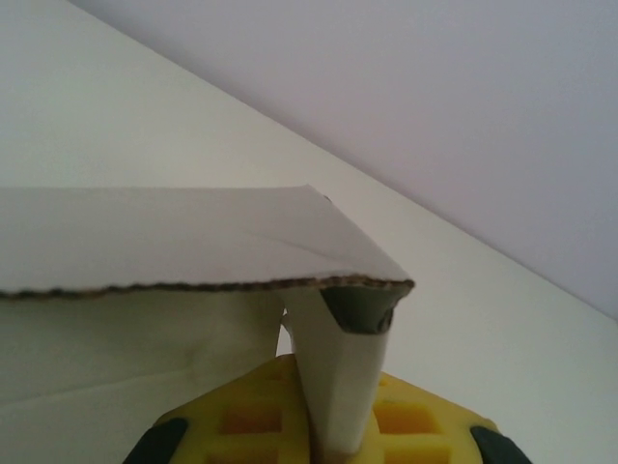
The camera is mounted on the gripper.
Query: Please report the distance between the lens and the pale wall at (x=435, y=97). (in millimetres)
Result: 450
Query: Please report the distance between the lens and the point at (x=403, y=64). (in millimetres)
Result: 436
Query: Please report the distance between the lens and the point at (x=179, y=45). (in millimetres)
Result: 489
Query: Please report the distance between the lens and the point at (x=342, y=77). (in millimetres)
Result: 463
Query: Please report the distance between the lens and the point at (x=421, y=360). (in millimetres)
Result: 339
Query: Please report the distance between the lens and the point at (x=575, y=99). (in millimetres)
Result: 412
